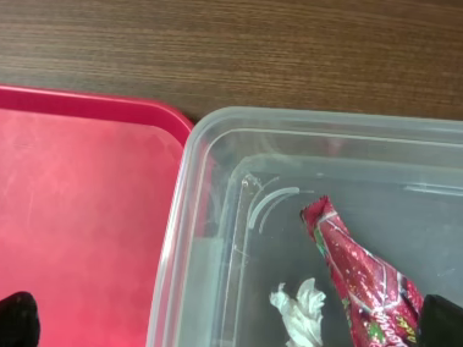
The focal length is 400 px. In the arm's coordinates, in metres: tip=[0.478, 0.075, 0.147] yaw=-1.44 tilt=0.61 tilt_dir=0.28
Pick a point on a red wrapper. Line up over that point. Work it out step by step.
Red wrapper: at (381, 297)
Where the gripper would land: (253, 265)
Gap right in the image ≈ 0.070 m
Gap up in the image ≈ -0.014 m
Image right, in the arm's axes = (cos(yaw), sin(yaw)) = (cos(-1.44), sin(-1.44)) = (0.130, -0.991)
Image up, in the arm's axes = (-sin(yaw), cos(yaw)) = (0.991, 0.130)
Move = gap right * image right + gap up * image up = 0.070 * (0.130, -0.991) + (-0.014) * (0.991, 0.130) = (-0.005, -0.071) m
Target = tip + move = (0.478, 0.075) + (-0.005, -0.071) = (0.473, 0.004) m
Distance to move = sqrt((-0.005)^2 + (-0.071)^2) = 0.071 m
Lined up before moving (within 0.02 m)? 0.071 >= 0.02, so no
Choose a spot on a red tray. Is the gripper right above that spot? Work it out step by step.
Red tray: at (6, 181)
Where the gripper would land: (253, 265)
Gap right in the image ≈ -0.171 m
Gap up in the image ≈ 0.054 m
Image right, in the arm's axes = (cos(yaw), sin(yaw)) = (cos(-1.44), sin(-1.44)) = (0.130, -0.991)
Image up, in the arm's axes = (-sin(yaw), cos(yaw)) = (0.991, 0.130)
Move = gap right * image right + gap up * image up = -0.171 * (0.130, -0.991) + 0.054 * (0.991, 0.130) = (0.031, 0.176) m
Target = tip + move = (0.478, 0.075) + (0.031, 0.176) = (0.509, 0.251) m
Distance to move = sqrt(0.031^2 + 0.176^2) = 0.179 m
Lined up (within 0.02 m)? 0.179 >= 0.02, so no
